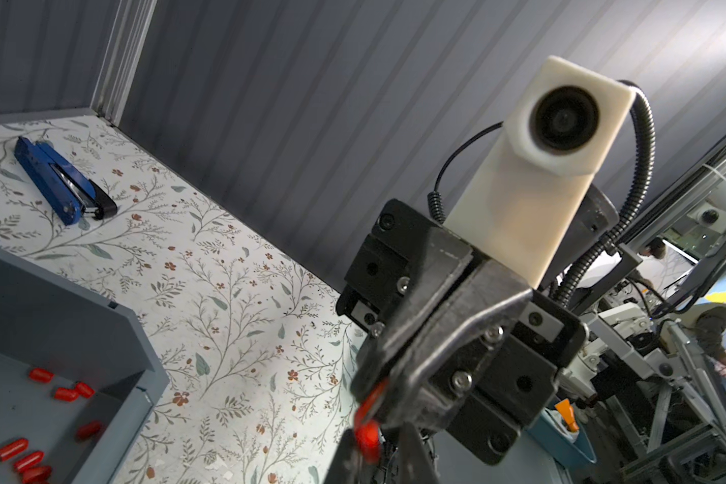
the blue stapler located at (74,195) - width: 2 inches
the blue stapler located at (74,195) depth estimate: 19 inches
